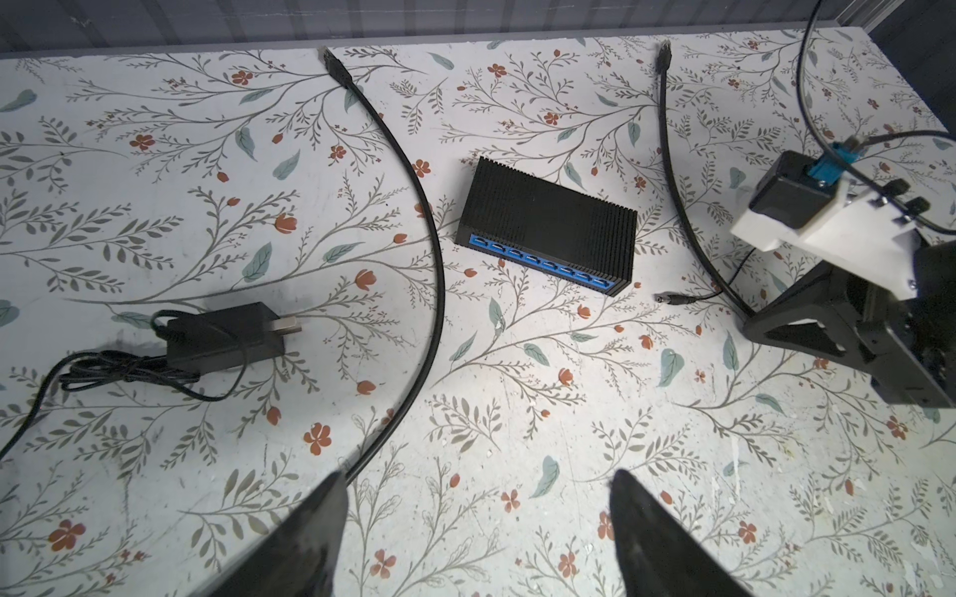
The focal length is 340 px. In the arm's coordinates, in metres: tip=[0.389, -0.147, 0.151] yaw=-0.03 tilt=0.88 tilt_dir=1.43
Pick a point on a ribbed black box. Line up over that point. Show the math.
Ribbed black box: pixel (533, 222)
Spot straight below the gripper: (446, 470)
Error right in the picture ≈ 0.061 m
Error up in the picture ≈ 0.165 m
Picture right, in the arm's axes = (cos(yaw), sin(yaw)) = (cos(-0.03), sin(-0.03)) = (1.000, -0.030)
Picture up, in the arm's axes = (-sin(yaw), cos(yaw)) = (0.030, 1.000)
Move = error right × picture right + error up × picture up = 0.061 × (1.000, -0.030) + 0.165 × (0.030, 1.000) = (0.066, 0.163) m
New position = tip + move = (0.389, -0.147) + (0.066, 0.163) = (0.455, 0.016) m
Length of the move = √(0.066² + 0.163²) = 0.176 m
Lined up before moving (within 0.02 m)? 0.176 ≥ 0.02, so no
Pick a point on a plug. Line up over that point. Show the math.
Plug: pixel (204, 351)
Spot straight below the gripper: (446, 470)
Error right in the picture ≈ -0.140 m
Error up in the picture ≈ 0.059 m
Picture right, in the arm's axes = (cos(yaw), sin(yaw)) = (cos(-0.03), sin(-0.03)) = (1.000, -0.030)
Picture up, in the arm's axes = (-sin(yaw), cos(yaw)) = (0.030, 1.000)
Move = error right × picture right + error up × picture up = -0.140 × (1.000, -0.030) + 0.059 × (0.030, 1.000) = (-0.138, 0.063) m
New position = tip + move = (0.389, -0.147) + (-0.138, 0.063) = (0.251, -0.084) m
Length of the move = √((-0.138)² + 0.063²) = 0.152 m
Lined up before moving (within 0.02 m)? 0.152 ≥ 0.02, so no
